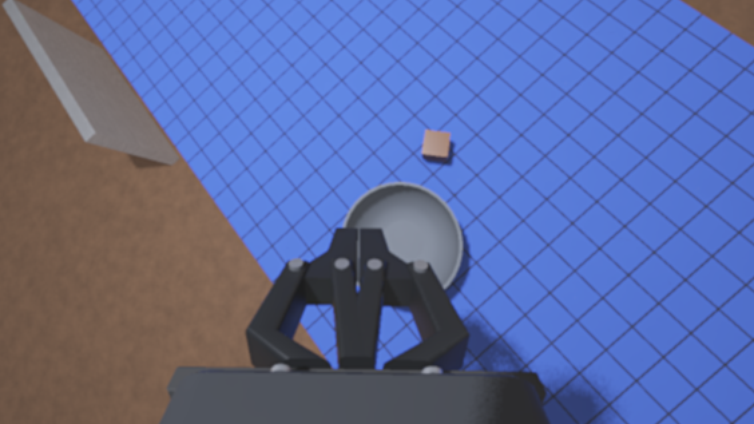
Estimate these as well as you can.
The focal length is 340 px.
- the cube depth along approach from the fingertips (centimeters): 24.7
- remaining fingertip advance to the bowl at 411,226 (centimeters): 21.7
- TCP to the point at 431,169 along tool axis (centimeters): 25.7
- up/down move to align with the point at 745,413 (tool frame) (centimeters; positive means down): 25.0
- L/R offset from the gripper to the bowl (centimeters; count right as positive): 5.9
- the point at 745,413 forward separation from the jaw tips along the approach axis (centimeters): 7.3
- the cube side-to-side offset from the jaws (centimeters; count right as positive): 8.6
